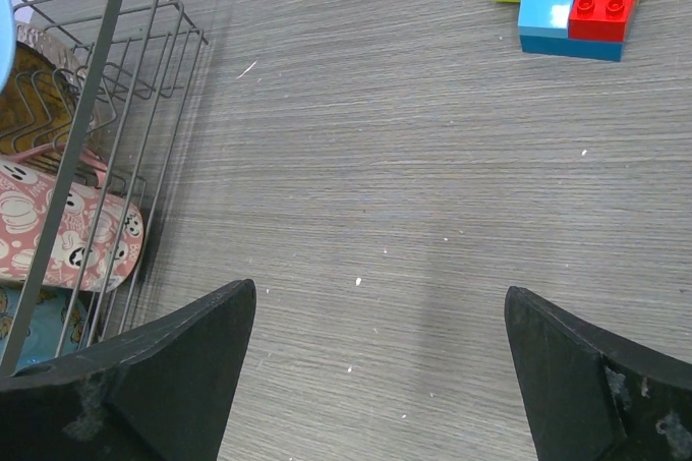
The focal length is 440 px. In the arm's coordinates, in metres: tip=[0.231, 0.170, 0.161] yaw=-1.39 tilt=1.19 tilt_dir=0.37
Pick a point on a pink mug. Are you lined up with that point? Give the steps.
Pink mug: pixel (0, 190)
Where the gripper would land if it went straight down: (478, 329)
Offset right in the picture ≈ -0.285 m
Offset up in the picture ≈ 0.089 m
Picture right, in the arm's axes = (cos(yaw), sin(yaw)) = (cos(-1.39), sin(-1.39)) = (0.180, -0.984)
Picture up, in the arm's axes = (-sin(yaw), cos(yaw)) = (0.984, 0.180)
Move = offset right × picture right + offset up × picture up = -0.285 × (0.180, -0.984) + 0.089 × (0.984, 0.180) = (0.036, 0.296) m
Target = tip + move = (0.231, 0.170) + (0.036, 0.296) = (0.267, 0.466) m
Length of the move = √(0.036² + 0.296²) = 0.298 m
Lined up (within 0.02 m)? 0.298 ≥ 0.02, so no
